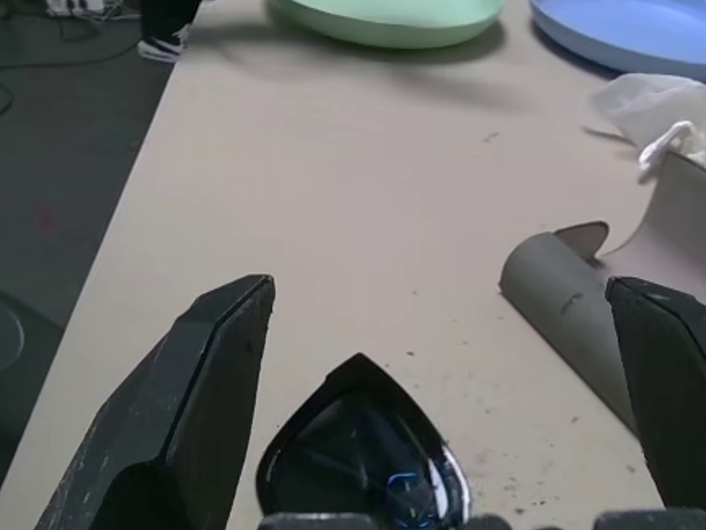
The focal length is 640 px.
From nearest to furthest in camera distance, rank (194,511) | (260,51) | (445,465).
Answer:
(194,511), (445,465), (260,51)

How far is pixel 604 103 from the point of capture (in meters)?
0.373

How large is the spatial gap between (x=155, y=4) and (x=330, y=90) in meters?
1.524

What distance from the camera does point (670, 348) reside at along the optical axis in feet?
0.327

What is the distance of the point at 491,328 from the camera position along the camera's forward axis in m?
0.252

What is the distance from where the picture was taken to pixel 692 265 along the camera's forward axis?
285mm

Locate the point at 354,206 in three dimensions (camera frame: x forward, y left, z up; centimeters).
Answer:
(29.9, -0.1, 2.8)

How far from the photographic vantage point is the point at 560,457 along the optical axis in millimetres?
211

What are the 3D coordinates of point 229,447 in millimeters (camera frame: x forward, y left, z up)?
(102, 19, -28)

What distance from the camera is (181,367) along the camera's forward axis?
9.4cm

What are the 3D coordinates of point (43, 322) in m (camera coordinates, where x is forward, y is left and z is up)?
(0.402, 0.189, -0.034)

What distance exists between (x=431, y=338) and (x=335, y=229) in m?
0.070

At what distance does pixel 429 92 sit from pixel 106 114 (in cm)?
141.5

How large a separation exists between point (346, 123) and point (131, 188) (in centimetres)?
12.5

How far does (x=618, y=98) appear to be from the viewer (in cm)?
36.7

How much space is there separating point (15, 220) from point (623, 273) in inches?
50.08

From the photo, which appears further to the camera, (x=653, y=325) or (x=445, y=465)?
(x=445, y=465)

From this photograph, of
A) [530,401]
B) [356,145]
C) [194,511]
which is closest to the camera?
[194,511]

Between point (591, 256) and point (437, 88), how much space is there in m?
0.170

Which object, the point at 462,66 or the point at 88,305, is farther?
the point at 462,66

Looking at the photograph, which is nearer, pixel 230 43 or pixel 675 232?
pixel 675 232

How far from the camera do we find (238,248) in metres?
0.268

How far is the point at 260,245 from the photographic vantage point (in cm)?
27.1
